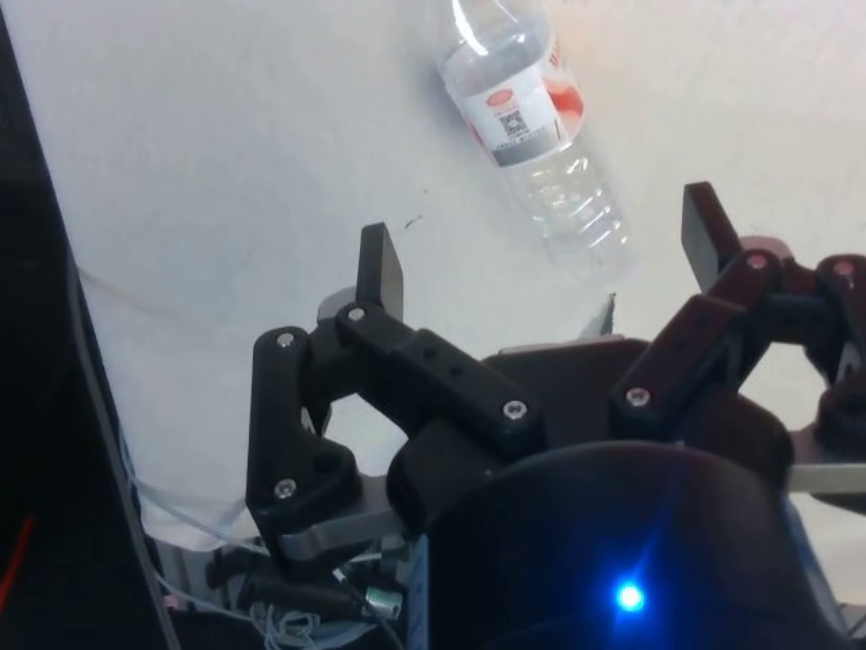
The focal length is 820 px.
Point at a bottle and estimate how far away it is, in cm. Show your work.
Position in the image: (501, 61)
Edges: (490, 153), (583, 113)
Apparent span = √((583 - 490)² + (153 - 113)²) = 101 px
Physical span ≈ 5.2 cm
Distance = focal length × physical span / apparent span = 820 × 5.2 / 101 = 42.2 cm
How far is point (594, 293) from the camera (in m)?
0.587
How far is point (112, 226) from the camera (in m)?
0.552
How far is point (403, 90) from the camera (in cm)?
48.0
